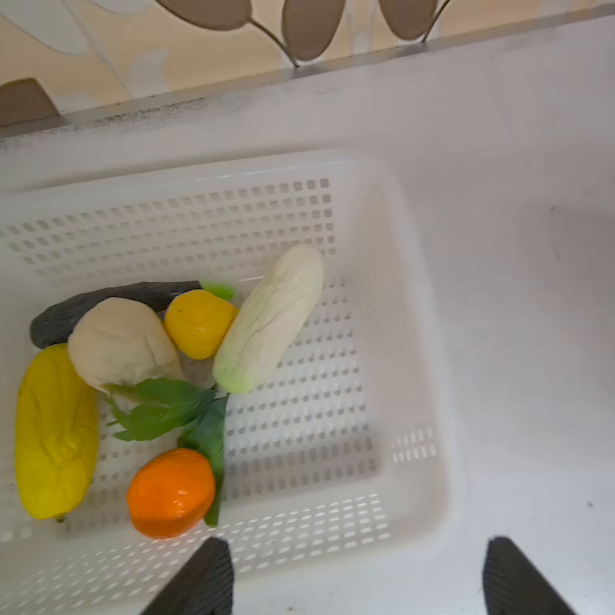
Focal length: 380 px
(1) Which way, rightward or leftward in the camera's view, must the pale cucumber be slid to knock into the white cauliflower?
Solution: Leftward.
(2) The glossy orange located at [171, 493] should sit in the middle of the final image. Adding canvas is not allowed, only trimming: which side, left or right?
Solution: Right.
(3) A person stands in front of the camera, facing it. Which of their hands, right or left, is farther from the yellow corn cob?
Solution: Left.
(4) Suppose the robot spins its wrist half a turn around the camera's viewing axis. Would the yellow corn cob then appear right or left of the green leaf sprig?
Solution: Right.
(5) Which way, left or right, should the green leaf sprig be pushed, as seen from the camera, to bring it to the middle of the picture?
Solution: Right.
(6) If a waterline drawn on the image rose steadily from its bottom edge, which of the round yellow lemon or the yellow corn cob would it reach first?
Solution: The yellow corn cob.
